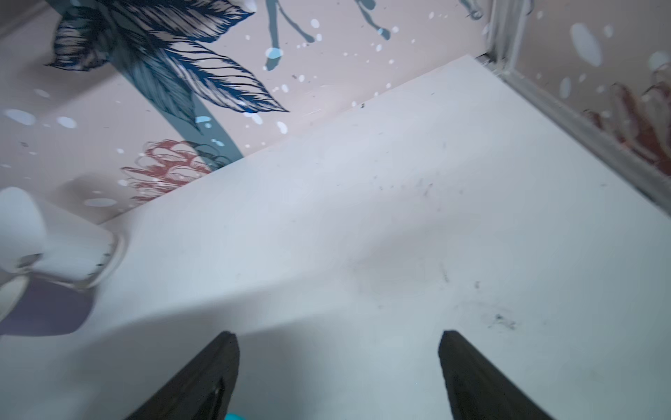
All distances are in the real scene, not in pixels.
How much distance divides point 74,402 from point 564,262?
0.653 m

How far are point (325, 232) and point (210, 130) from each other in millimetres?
364

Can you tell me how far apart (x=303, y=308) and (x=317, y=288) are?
0.029 meters

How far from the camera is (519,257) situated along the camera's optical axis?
0.841ft

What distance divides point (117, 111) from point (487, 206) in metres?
0.671

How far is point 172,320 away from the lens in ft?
1.173

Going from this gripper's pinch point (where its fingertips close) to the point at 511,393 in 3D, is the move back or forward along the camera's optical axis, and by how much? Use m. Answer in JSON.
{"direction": "back", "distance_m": 0.031}

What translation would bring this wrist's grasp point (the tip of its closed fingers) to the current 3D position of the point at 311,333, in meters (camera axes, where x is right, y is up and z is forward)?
(-0.028, -0.089, 0.189)

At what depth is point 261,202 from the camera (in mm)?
429

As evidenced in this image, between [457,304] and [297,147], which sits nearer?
[457,304]

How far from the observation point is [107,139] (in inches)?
19.60

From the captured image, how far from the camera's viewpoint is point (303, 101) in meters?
0.504

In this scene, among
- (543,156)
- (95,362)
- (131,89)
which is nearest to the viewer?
(543,156)

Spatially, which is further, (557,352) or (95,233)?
(95,233)

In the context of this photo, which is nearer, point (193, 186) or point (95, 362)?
point (95, 362)

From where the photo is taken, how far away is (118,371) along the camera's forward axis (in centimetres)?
34.2

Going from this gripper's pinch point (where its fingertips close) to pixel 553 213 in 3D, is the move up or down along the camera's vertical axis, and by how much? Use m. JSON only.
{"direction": "up", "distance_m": 0.045}

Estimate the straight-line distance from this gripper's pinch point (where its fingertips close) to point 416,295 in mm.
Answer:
201

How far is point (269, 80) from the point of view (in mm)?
469

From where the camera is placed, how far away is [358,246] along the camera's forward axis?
1.064 ft

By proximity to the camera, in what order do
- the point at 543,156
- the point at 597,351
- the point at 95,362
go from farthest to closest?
1. the point at 95,362
2. the point at 543,156
3. the point at 597,351

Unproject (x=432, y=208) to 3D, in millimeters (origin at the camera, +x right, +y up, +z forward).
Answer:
(133, 0, 319)

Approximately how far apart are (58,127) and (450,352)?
729mm

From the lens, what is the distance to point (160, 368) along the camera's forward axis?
32.3 cm

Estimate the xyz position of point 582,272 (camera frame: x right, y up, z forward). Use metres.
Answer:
(0.245, -0.059, 0.232)

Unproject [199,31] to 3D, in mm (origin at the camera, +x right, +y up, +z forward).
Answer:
(-231, 282, 401)

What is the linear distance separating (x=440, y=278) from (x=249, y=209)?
328 mm
